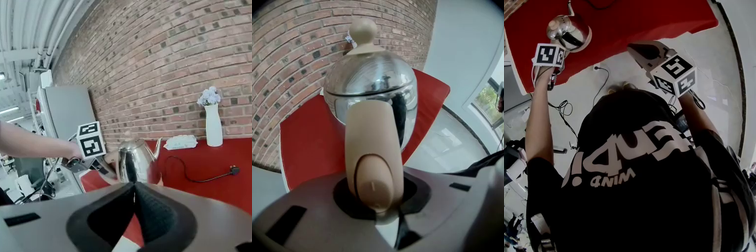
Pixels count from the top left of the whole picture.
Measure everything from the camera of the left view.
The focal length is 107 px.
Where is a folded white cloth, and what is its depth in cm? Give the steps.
Location: (182, 142)
Edge pixels: (165, 143), (197, 140)
Span in pixels = √((197 − 165)² + (143 − 140)²) = 32 px
Physical span ≈ 20.5 cm
Distance = focal length × physical span / span in pixels = 107 × 20.5 / 32 = 68.5 cm
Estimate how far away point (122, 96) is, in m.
1.004
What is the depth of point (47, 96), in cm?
87.4
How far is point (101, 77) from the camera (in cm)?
110.7
